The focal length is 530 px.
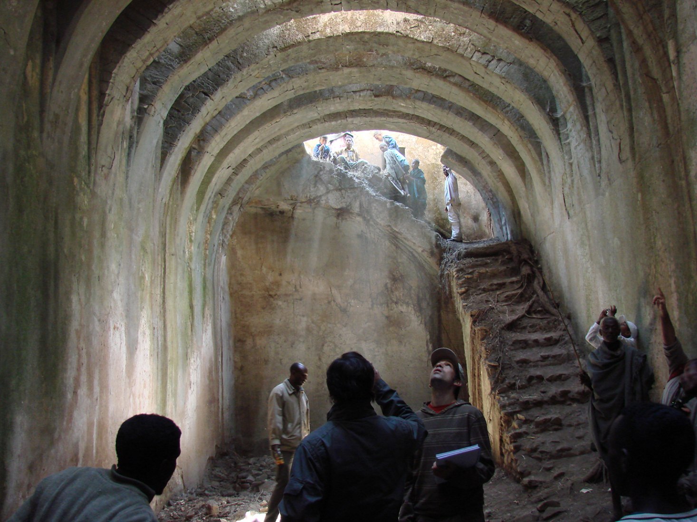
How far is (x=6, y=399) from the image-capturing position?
279 centimetres

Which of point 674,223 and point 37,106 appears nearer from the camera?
point 37,106

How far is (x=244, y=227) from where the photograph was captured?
11.0m

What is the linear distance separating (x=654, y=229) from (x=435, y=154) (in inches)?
484

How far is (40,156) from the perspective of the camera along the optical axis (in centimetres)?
331

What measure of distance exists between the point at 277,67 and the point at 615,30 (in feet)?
12.4

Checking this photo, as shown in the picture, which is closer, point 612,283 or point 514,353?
point 612,283

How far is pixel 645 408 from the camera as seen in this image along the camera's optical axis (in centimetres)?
146

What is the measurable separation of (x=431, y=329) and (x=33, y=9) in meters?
9.28

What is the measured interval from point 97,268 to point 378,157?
13594 millimetres

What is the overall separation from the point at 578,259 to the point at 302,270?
582cm

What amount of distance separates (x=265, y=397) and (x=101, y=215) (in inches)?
275

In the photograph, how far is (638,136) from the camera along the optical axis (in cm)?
470

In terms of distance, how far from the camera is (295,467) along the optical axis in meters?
1.90

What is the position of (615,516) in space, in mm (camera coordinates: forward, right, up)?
(3561, 1807, -1728)

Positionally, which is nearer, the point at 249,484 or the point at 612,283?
the point at 612,283

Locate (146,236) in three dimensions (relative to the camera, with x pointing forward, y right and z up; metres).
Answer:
(5.48, -2.10, 0.25)

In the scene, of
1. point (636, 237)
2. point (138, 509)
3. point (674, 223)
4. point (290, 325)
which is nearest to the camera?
point (138, 509)

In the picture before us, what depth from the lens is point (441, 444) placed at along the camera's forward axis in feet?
8.38

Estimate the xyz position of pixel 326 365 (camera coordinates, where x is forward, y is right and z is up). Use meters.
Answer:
(10.56, -0.44, -2.10)

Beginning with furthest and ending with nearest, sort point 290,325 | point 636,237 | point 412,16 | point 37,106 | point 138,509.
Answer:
point 290,325 → point 412,16 → point 636,237 → point 37,106 → point 138,509

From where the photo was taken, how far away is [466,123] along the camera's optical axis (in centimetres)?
840

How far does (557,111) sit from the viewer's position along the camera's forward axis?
6645mm
